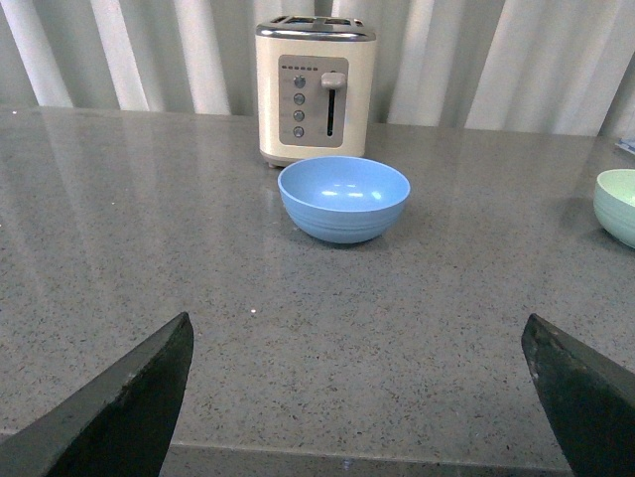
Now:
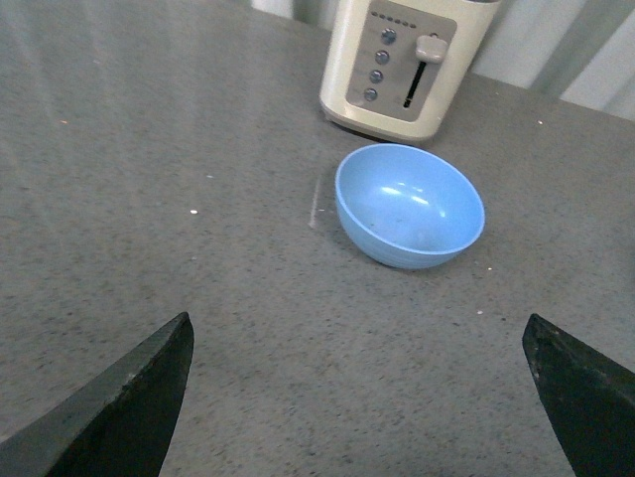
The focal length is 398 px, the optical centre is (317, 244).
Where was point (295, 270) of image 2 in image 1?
[258, 264]
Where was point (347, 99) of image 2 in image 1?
[281, 141]
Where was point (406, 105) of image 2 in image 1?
[329, 134]
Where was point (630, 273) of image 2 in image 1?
[557, 221]
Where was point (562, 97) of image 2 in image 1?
[466, 126]
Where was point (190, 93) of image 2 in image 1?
[148, 169]
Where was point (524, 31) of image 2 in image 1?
[417, 81]
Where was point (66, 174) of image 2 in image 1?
[40, 234]
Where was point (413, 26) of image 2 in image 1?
[315, 69]
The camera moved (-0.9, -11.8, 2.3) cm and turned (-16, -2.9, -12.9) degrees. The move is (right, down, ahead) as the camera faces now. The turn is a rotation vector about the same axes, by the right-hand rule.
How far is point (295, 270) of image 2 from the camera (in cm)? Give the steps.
In image 1: (258, 264)
Lens distortion: small
Without the rotation = (258, 264) rotated by (16, 2.9, 12.9) degrees = (287, 140)
Shift in y = 140 - 270 = -130 px
Pixels from centre = 140 - 244 = -104 px
Depth = (focal length · move down - pixels from centre · move ahead) / shift = (398 · (-11.8) - (-104) · 2.3) / (-130) = (-4696.4 - (-239.2)) / (-130) = -4457.2 / (-130) = 34.3 cm
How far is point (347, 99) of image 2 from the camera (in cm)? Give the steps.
In image 1: (281, 141)
Lens distortion: small
Without the rotation = (281, 141) rotated by (16, 2.9, 12.9) degrees = (338, 7)
Shift in y = 7 - 99 = -92 px
Pixels from centre = 7 - 244 = -237 px
Depth = (focal length · move down - pixels from centre · move ahead) / shift = (398 · (-11.8) - (-237) · 2.3) / (-92) = (-4696.4 - (-545.1)) / (-92) = -4151.3 / (-92) = 45.1 cm
